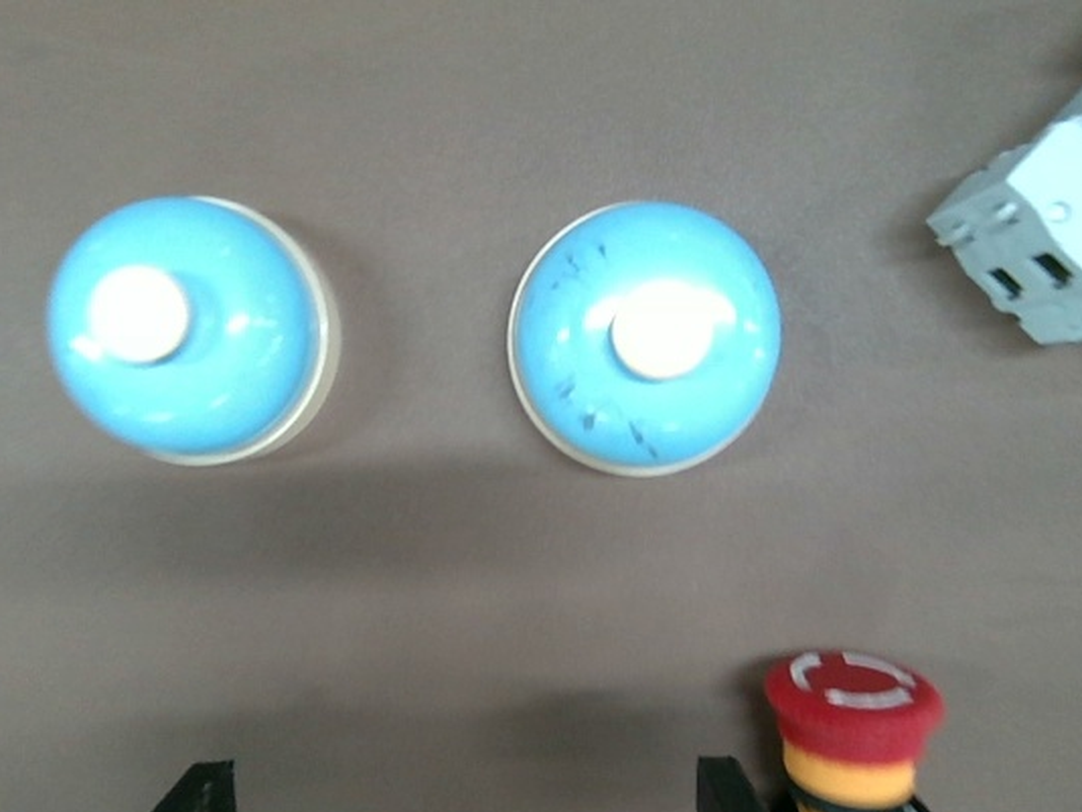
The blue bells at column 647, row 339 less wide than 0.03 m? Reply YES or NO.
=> NO.
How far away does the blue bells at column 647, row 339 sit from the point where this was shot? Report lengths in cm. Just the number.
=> 15.8
